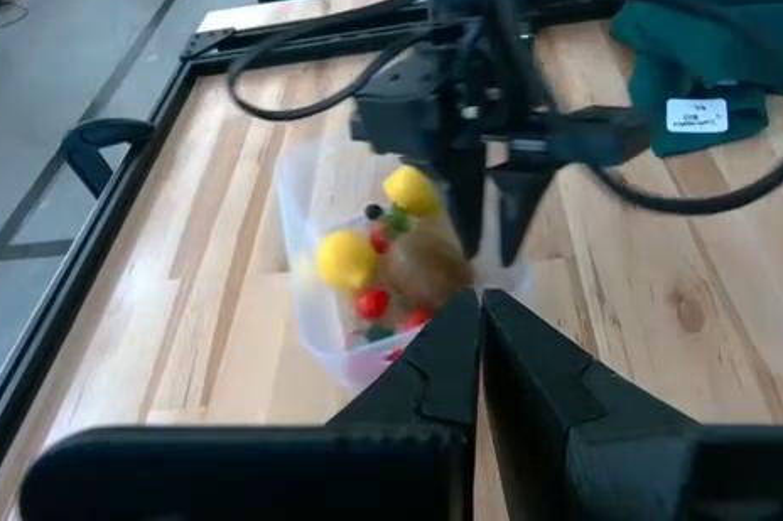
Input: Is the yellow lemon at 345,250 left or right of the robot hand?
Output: Left
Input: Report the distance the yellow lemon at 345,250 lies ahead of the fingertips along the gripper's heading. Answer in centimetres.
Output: 25.8 cm
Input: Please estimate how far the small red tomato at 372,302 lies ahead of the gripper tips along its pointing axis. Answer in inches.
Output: 9.3 in
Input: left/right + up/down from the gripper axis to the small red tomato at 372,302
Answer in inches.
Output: Left: 2.2 in, down: 4.9 in
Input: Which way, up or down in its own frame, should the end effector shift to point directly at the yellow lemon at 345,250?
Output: Down
